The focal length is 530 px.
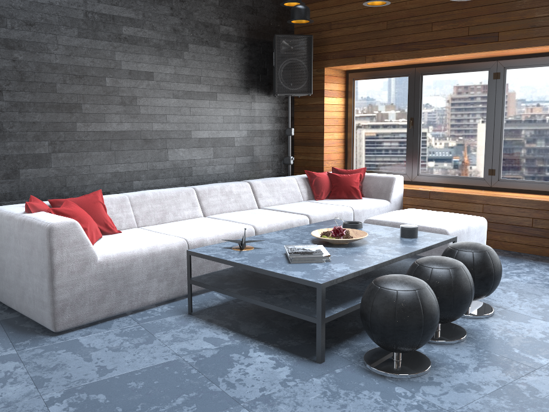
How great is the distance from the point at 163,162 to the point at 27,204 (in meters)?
2.28

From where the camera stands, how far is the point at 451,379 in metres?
2.60

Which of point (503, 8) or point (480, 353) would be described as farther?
point (503, 8)

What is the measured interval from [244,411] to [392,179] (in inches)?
156

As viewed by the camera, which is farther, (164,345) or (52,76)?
(52,76)

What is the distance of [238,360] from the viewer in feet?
9.28

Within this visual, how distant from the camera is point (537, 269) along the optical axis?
4.56 meters

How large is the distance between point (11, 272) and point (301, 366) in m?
2.05

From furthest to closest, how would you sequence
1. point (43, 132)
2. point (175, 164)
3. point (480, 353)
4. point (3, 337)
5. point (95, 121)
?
1. point (175, 164)
2. point (95, 121)
3. point (43, 132)
4. point (3, 337)
5. point (480, 353)

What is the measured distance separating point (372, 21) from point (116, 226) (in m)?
3.78

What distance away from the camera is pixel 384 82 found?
21.4 ft

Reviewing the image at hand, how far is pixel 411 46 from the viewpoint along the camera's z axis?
5727mm

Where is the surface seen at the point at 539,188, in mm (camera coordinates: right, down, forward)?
(2728, -175, 5419)

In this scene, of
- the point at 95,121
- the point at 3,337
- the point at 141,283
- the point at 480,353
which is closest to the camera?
the point at 480,353

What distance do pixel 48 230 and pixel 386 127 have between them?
180 inches

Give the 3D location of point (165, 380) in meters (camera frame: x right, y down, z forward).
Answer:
(-0.53, 0.85, 2.61)

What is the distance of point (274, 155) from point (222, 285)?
3637 mm

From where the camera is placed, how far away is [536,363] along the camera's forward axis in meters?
2.77

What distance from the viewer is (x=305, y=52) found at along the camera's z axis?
245 inches

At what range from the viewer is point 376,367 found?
2.68m

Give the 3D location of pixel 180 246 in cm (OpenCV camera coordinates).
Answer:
(-66, 28, 376)

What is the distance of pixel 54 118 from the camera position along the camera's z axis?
469 centimetres

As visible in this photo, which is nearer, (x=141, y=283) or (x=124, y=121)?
(x=141, y=283)
